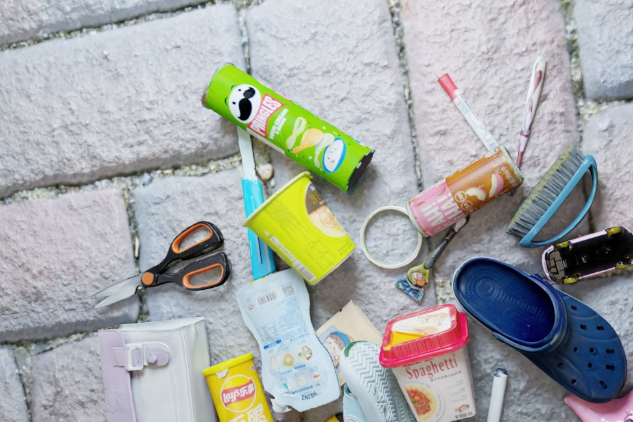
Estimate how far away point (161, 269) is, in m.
0.856
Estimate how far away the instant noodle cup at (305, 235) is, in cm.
78.9
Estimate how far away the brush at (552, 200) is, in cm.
75.7
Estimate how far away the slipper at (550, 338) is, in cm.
74.4
